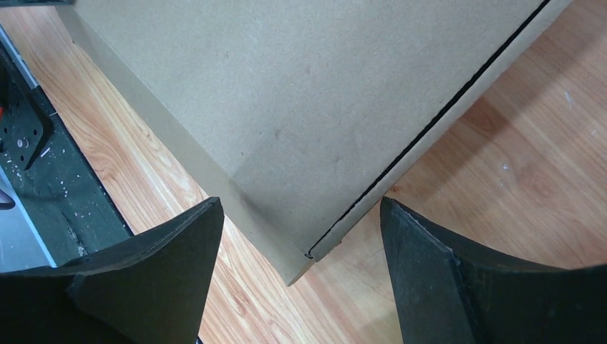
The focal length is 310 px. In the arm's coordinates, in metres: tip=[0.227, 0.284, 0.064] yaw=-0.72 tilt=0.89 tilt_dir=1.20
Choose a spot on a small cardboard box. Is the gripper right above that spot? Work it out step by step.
Small cardboard box: pixel (295, 94)
Where the gripper would land: (288, 207)
Offset right in the picture ≈ 0.010 m
Offset up in the picture ≈ 0.051 m
Picture right, in the arm's axes = (cos(yaw), sin(yaw)) = (cos(-0.72), sin(-0.72)) = (0.752, -0.659)
Picture up, in the arm's axes = (-sin(yaw), cos(yaw)) = (0.659, 0.752)
Move = offset right · picture right + offset up · picture up = 0.010 · (0.752, -0.659) + 0.051 · (0.659, 0.752) = (0.041, 0.032) m
Target = tip + move = (0.227, 0.284) + (0.041, 0.032) = (0.268, 0.316) m
Distance to move = √(0.041² + 0.032²) = 0.052 m
Lined up (within 0.02 m)? 0.052 ≥ 0.02, so no
